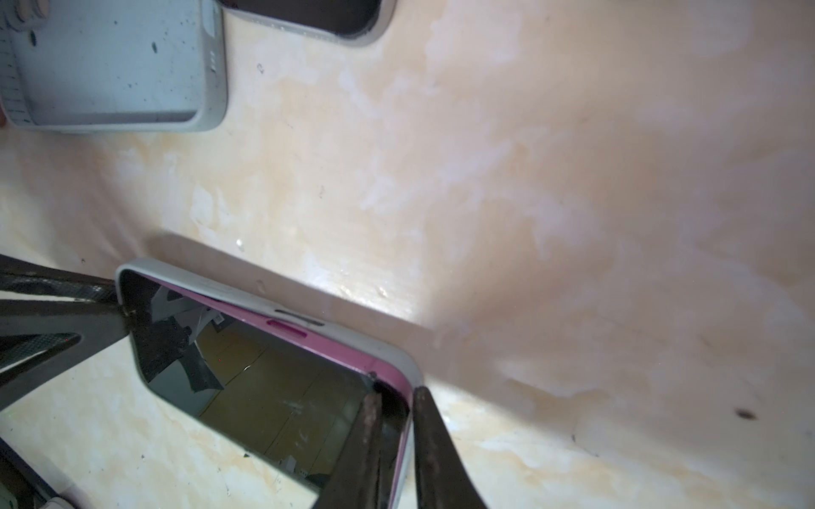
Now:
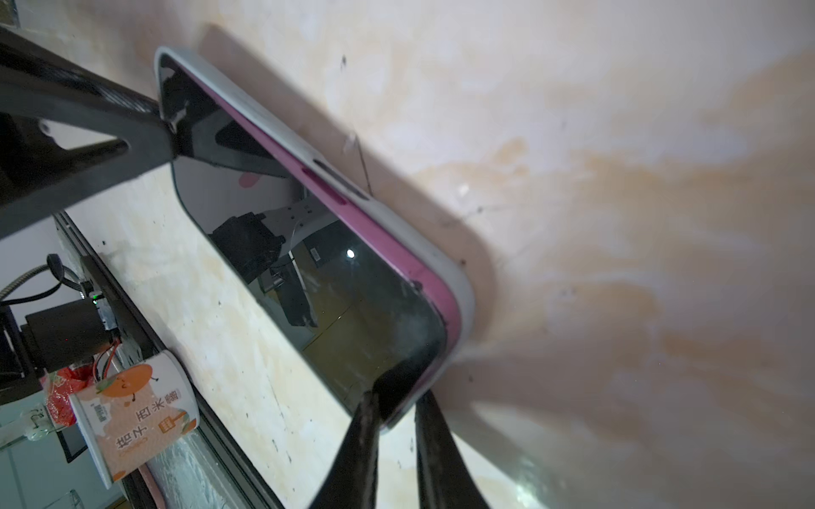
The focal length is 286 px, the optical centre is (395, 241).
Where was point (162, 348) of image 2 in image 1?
[49, 494]
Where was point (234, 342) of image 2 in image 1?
[158, 492]
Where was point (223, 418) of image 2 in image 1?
out of view
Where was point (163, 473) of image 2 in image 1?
out of view
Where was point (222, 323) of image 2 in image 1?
[143, 473]
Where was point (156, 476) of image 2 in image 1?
out of view
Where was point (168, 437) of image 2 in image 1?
out of view
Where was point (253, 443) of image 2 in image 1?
out of view
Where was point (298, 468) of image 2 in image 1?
out of view
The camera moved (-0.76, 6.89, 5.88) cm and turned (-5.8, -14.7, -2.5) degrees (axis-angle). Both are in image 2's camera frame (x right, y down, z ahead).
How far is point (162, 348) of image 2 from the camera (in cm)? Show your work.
In image 1: (49, 494)
Lens distortion: small, but non-square pixels can throw off triangulation
Depth: about 27.7 cm
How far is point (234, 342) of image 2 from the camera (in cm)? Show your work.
In image 1: (158, 492)
Lens distortion: small, but non-square pixels can throw off triangulation
Depth: about 17.7 cm
